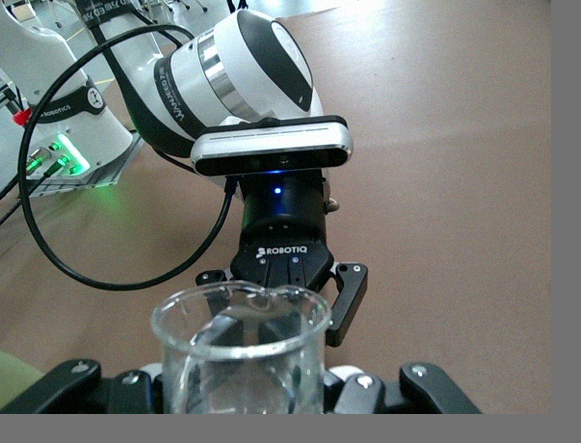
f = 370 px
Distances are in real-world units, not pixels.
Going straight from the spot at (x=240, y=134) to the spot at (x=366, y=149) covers 14.8 in.
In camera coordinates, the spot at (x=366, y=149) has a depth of 23.1 in.
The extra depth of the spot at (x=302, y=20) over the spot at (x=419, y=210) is 25.9 in.
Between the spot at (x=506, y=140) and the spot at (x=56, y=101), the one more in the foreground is the spot at (x=506, y=140).
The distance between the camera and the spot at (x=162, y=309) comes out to 5.1 in.
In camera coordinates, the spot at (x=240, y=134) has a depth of 10.0 in.
